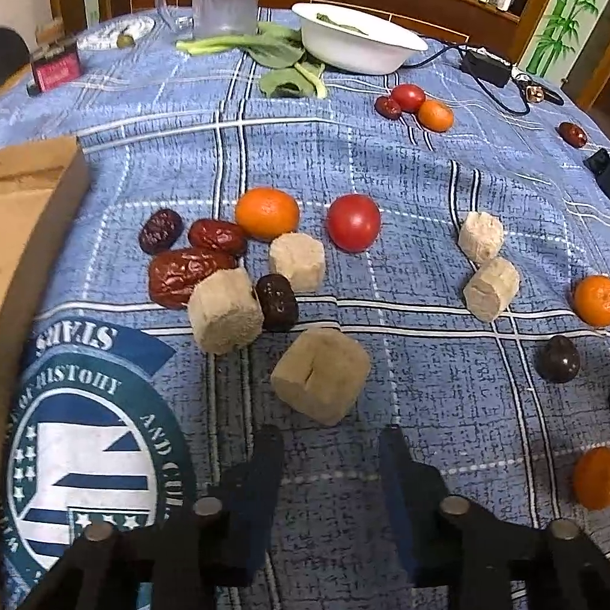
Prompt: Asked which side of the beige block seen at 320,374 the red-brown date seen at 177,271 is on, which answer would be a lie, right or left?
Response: right

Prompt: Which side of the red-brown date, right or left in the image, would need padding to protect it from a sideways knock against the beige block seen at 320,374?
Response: right

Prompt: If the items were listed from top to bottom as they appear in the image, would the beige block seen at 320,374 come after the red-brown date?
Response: yes

